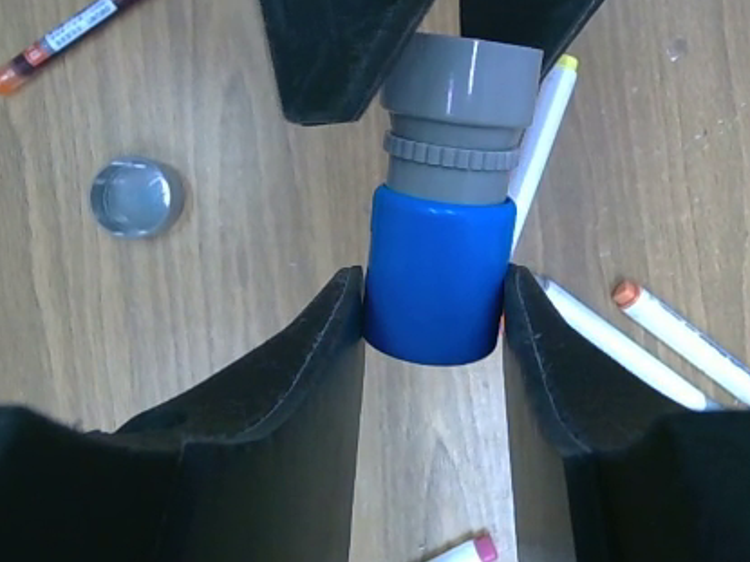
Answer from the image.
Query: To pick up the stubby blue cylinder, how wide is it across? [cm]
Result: 2.5 cm
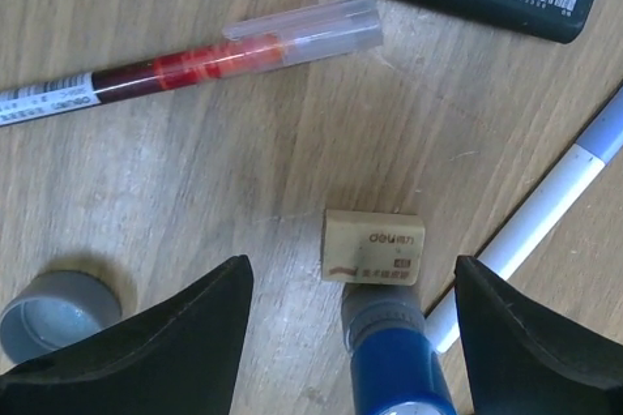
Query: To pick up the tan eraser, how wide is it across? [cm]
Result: 2.3 cm
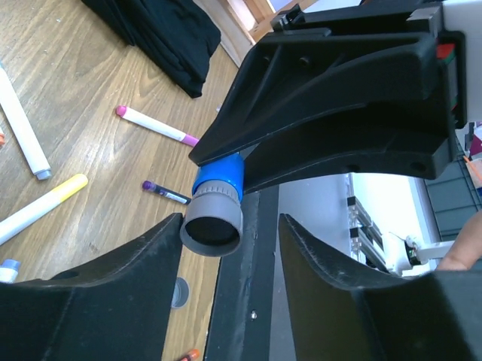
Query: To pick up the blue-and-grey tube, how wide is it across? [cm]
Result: 2.4 cm
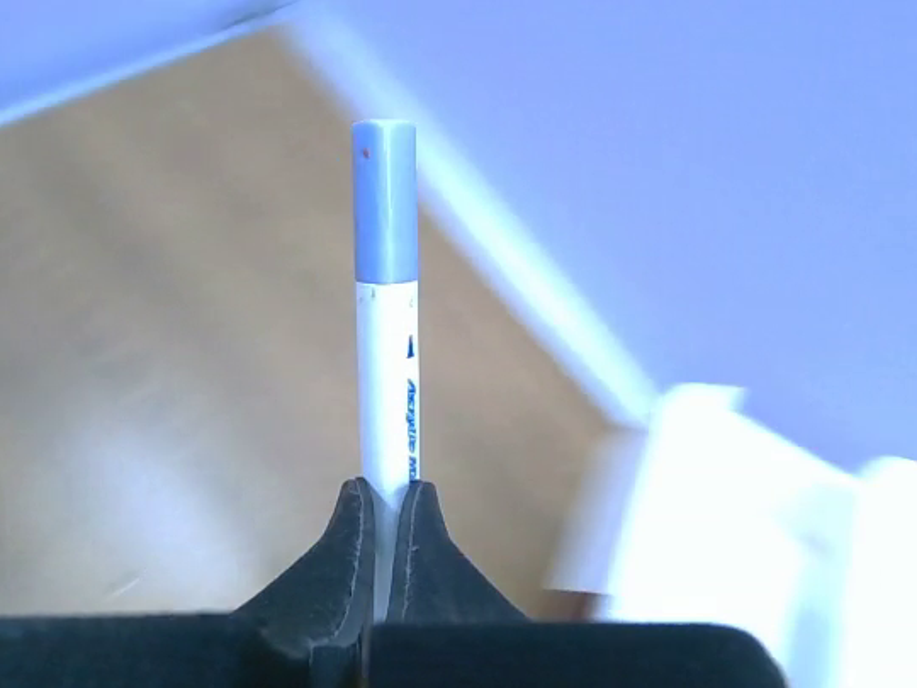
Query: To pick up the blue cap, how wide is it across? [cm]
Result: 1.2 cm
